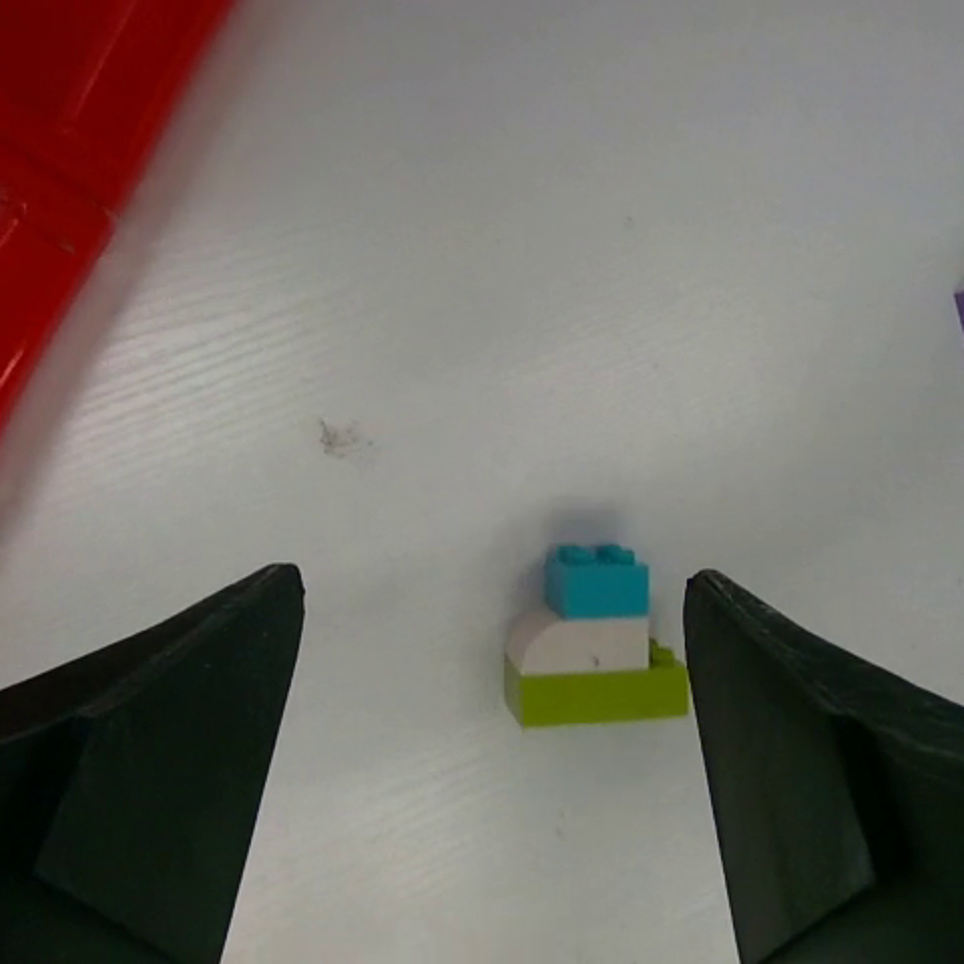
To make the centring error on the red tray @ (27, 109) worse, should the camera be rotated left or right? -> right
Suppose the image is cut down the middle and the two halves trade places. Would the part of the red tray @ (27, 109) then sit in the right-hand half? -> yes
